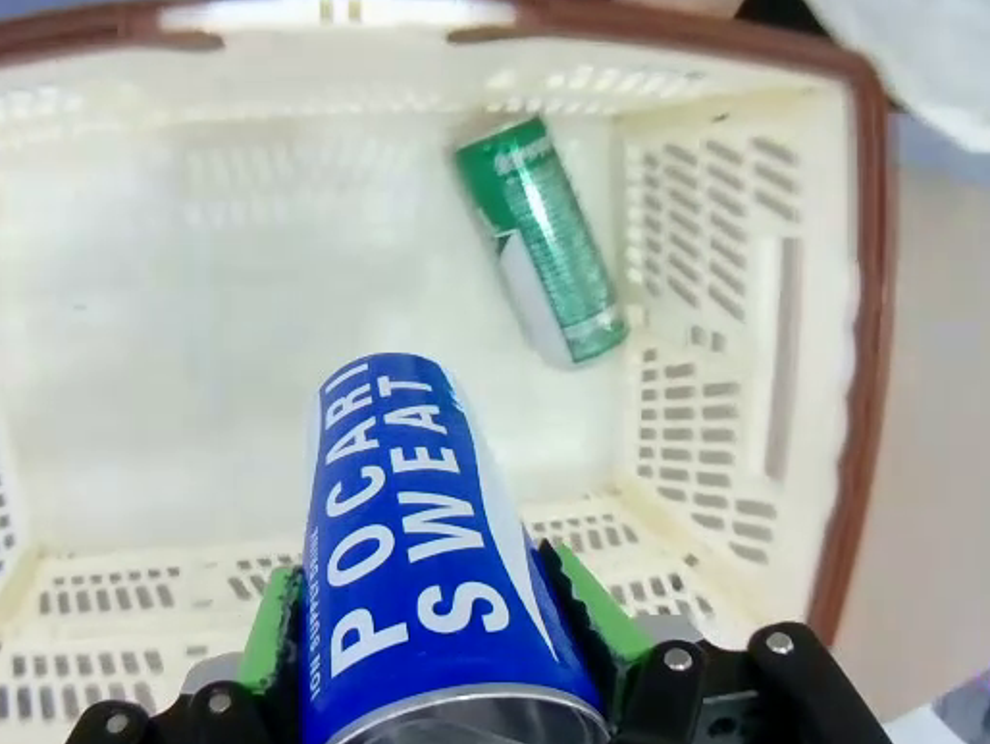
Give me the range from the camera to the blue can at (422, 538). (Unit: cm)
12.1
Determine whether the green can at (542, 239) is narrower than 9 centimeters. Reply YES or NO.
YES
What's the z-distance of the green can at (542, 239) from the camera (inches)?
13.3
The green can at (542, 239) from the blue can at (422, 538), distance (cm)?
24.9
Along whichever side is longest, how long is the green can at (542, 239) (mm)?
127
